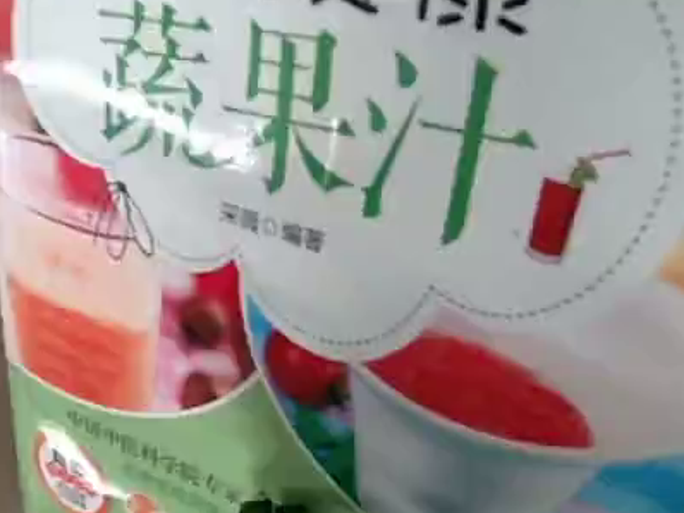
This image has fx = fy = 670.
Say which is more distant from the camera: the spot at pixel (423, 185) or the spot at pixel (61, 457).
spot at pixel (61, 457)
